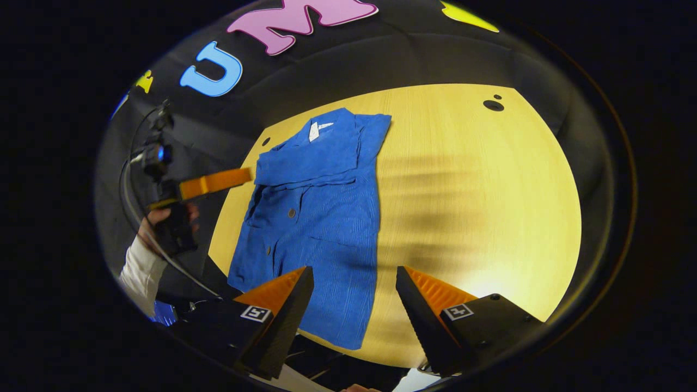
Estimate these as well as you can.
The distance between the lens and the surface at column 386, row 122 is 35.7cm.
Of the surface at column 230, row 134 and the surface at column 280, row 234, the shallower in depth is the surface at column 280, row 234.
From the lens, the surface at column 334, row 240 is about 30.1cm away.
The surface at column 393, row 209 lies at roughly 28.4cm from the camera.
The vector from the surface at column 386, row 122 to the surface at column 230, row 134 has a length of 99.7cm.
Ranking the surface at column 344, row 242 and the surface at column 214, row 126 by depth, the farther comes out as the surface at column 214, row 126.
